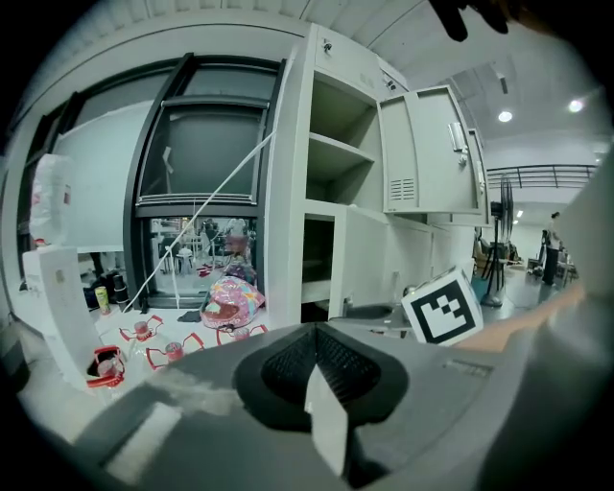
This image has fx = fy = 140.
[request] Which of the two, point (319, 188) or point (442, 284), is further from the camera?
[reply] Point (319, 188).
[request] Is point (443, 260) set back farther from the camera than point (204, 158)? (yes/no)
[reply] No.
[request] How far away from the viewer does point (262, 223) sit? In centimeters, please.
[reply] 89.1 centimetres.
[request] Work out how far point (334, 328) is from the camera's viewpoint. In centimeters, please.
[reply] 9.8 centimetres.
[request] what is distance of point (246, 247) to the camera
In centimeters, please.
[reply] 111.9 centimetres.
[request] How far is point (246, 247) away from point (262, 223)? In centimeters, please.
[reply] 35.0 centimetres.
